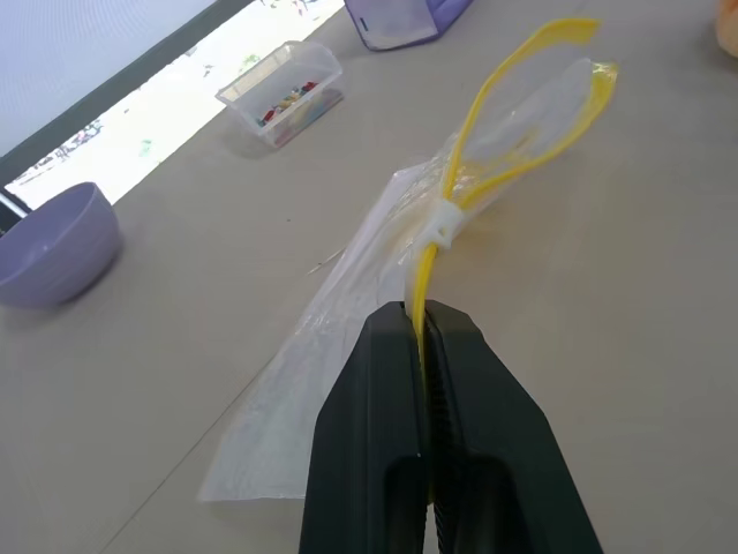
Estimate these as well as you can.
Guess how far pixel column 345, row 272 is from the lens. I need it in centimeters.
It's 24 cm away.
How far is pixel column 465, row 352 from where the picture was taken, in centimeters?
7 cm, roughly.
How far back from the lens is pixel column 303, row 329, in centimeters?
Looks like 24 cm.
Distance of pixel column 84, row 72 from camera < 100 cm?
yes
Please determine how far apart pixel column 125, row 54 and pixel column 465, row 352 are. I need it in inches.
About 29 in apart.
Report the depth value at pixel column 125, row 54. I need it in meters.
That's 0.63 m.
